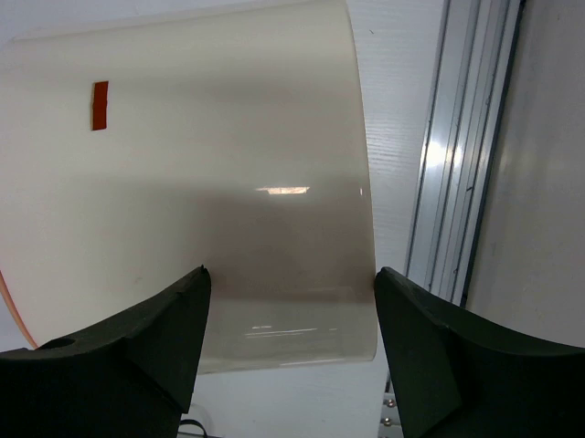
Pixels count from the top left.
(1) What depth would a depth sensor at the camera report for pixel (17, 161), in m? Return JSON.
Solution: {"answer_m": 0.148}
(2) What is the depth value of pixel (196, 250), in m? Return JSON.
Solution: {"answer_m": 0.148}
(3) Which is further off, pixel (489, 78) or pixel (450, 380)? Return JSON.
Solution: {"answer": "pixel (489, 78)"}
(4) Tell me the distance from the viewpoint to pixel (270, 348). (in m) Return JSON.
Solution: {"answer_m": 0.162}
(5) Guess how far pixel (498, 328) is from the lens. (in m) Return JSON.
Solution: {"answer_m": 0.086}
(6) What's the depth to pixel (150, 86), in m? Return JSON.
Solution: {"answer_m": 0.145}
